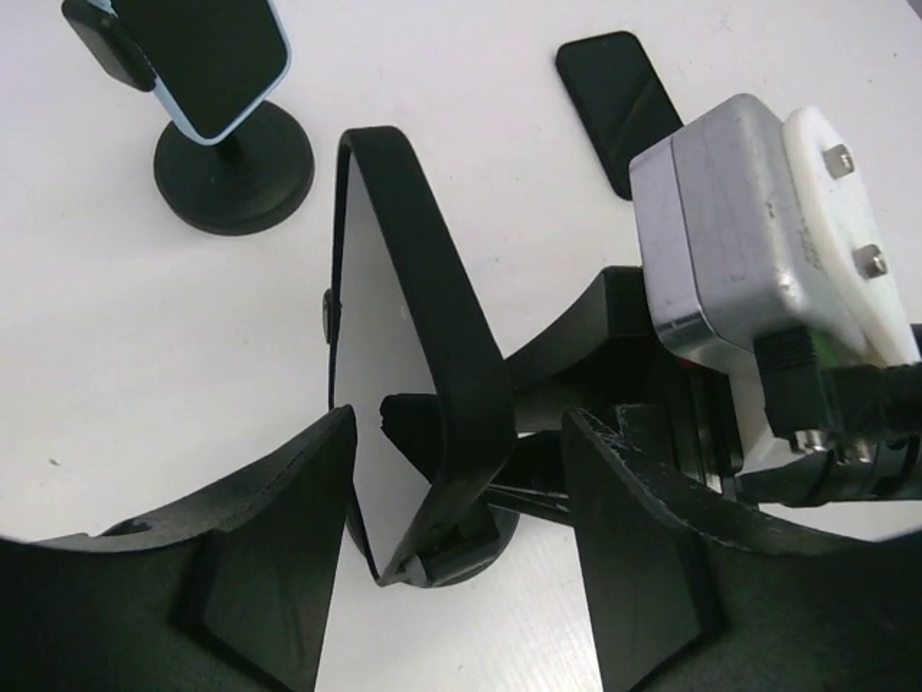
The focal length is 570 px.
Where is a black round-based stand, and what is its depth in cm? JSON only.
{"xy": [238, 186], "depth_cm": 39.5}
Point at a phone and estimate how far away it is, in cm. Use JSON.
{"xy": [620, 97], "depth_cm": 46.0}
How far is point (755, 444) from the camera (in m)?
0.136
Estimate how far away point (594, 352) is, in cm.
15.2
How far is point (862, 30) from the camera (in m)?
0.518
